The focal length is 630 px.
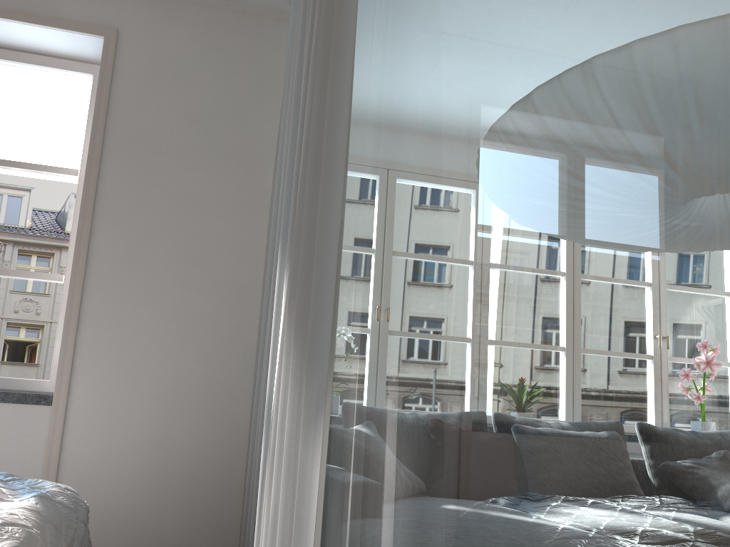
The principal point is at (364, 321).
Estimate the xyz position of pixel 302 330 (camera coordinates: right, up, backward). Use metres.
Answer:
(-0.12, -0.02, -1.18)

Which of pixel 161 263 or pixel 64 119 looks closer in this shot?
pixel 161 263

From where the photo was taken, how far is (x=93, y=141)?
287 cm

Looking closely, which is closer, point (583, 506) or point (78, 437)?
point (583, 506)

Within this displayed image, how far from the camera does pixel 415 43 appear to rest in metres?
1.06

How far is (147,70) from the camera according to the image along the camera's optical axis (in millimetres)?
2993

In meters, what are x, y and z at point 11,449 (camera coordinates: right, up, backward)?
(-1.47, -0.53, -2.62)

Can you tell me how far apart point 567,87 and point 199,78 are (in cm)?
285

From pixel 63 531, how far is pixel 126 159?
5.92ft

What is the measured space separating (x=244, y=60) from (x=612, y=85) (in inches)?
117

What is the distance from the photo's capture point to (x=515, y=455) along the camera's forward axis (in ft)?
1.87

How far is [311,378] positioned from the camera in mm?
1155

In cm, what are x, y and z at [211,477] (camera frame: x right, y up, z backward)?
(-68, -69, -278)

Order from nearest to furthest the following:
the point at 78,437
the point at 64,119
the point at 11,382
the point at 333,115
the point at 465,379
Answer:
the point at 465,379 → the point at 333,115 → the point at 78,437 → the point at 11,382 → the point at 64,119

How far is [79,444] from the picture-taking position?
2.68 metres

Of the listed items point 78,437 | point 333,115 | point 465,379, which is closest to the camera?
point 465,379

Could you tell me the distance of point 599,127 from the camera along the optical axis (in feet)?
1.60

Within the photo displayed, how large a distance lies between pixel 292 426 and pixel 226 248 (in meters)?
1.95

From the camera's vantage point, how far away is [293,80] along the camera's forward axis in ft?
7.03

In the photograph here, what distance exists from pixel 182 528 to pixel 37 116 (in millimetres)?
31033

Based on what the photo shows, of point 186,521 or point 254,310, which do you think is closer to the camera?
point 186,521

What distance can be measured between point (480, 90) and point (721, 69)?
403mm

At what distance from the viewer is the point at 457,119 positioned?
0.82 metres
